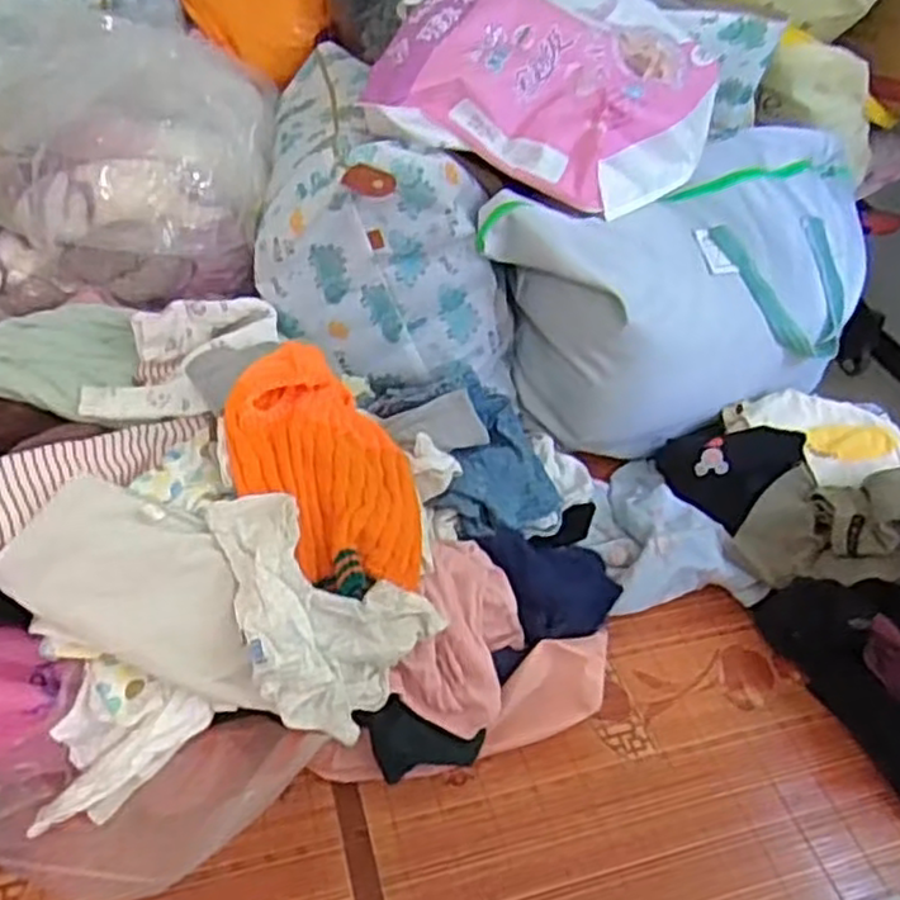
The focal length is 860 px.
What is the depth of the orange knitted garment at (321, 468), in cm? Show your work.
Edge pixels: (240, 376), (417, 590)
True size ≈ 28.1 cm
Size in the image = √((417 - 240)² + (590 - 376)²) = 278 px
Depth = focal length × true size / size in the image = 860 × 28.1 / 278 = 86.9 cm
